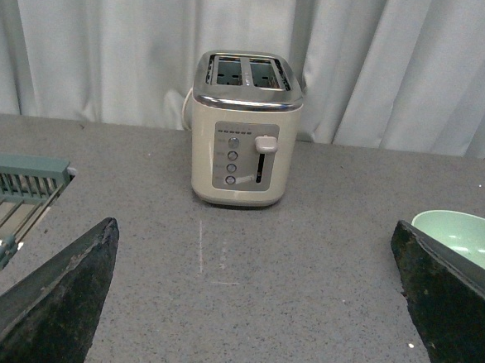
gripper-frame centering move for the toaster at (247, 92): 0.023 m right, then 0.061 m down
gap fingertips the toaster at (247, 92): 0.350 m
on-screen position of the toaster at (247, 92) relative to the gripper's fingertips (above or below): above
